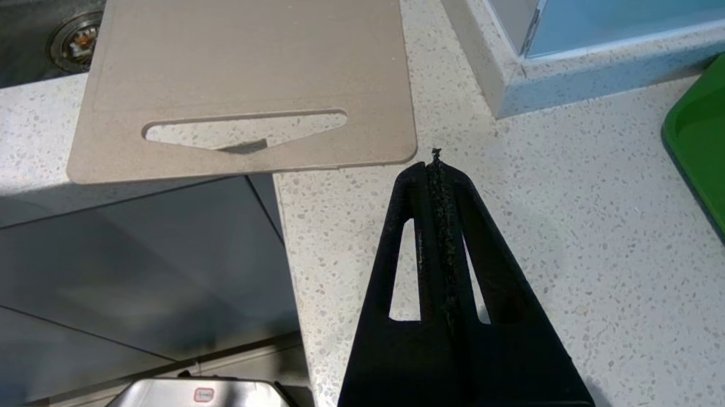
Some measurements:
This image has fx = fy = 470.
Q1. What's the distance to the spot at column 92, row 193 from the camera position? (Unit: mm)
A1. 352 mm

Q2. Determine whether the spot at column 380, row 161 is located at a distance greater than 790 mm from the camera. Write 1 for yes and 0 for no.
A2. 0

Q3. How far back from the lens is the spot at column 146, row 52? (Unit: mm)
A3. 389 mm

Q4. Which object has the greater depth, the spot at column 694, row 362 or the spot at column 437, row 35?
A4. the spot at column 437, row 35

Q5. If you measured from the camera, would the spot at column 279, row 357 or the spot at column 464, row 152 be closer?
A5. the spot at column 464, row 152

